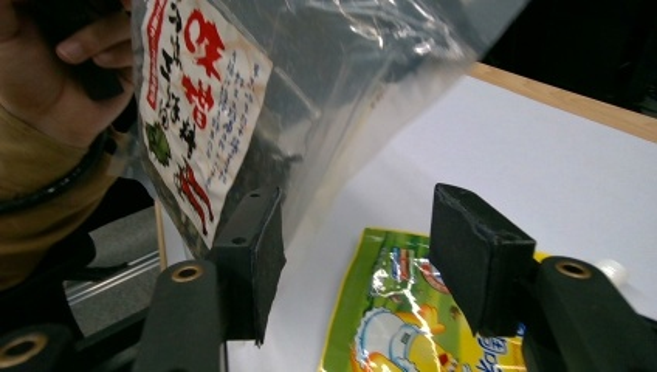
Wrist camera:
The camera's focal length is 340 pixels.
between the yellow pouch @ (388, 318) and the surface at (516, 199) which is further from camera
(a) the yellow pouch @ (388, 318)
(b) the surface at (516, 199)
b
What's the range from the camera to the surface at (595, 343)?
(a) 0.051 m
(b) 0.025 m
a
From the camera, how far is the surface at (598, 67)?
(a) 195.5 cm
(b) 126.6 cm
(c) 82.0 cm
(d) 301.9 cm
b
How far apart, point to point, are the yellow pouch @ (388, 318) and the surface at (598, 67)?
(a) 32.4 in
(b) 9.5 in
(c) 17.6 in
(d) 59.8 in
d
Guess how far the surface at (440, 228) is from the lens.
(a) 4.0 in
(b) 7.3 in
a
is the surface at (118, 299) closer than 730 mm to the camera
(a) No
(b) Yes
a
